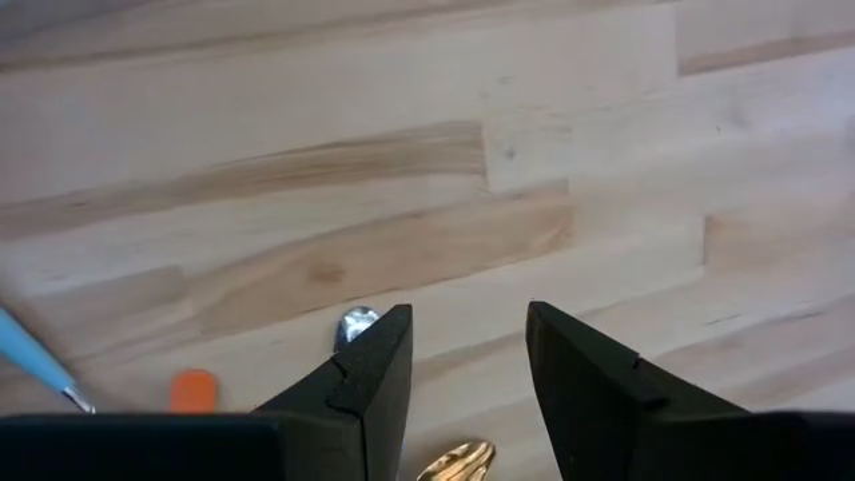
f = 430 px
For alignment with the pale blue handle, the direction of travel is left.
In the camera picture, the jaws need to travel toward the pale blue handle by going down.
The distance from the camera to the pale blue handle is 19.9 cm.
